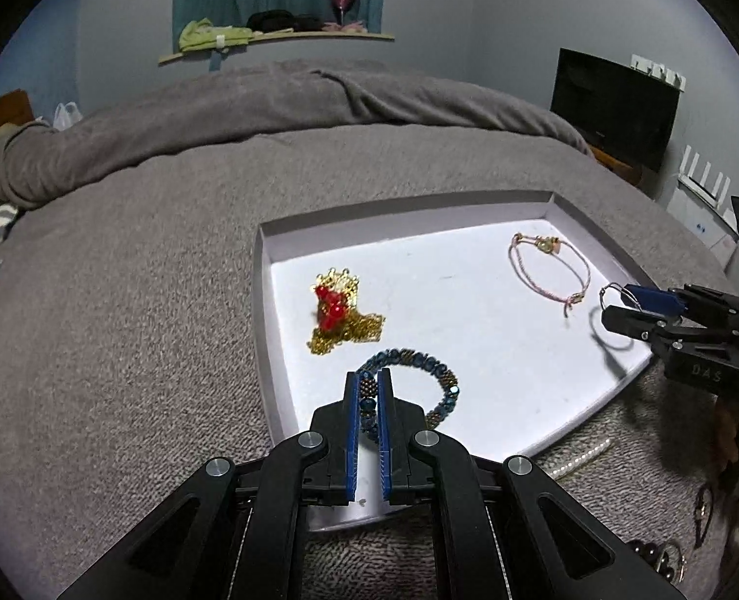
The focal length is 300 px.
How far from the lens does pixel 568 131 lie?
64.6 cm

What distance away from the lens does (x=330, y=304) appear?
0.552 ft

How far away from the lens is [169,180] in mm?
358

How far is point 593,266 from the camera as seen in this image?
0.230 metres

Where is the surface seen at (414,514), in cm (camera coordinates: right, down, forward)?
(2.0, 9.2, 10.5)

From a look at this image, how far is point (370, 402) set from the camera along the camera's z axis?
0.424 feet

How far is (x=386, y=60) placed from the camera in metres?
1.675

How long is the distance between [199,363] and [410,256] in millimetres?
167

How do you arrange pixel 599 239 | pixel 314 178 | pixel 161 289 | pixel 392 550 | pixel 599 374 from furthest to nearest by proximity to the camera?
1. pixel 314 178
2. pixel 599 239
3. pixel 161 289
4. pixel 599 374
5. pixel 392 550

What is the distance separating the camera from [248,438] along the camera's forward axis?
0.426 ft

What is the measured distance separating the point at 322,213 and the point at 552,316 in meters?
0.182

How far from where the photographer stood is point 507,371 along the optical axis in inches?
6.22

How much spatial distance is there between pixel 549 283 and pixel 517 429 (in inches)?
5.10

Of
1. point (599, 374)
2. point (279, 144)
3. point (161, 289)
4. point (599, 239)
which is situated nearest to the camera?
point (599, 374)

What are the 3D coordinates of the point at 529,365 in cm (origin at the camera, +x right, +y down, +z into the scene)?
(9.7, 3.9, 16.0)

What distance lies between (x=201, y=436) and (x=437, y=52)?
8.532 feet

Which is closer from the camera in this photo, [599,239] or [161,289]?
[161,289]

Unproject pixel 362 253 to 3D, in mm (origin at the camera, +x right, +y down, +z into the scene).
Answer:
(-5, -35, 229)

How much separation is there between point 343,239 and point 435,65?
2.417m

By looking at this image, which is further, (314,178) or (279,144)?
(279,144)

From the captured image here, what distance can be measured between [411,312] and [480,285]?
0.195 feet

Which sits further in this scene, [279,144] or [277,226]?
[279,144]

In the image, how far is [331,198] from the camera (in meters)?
0.298
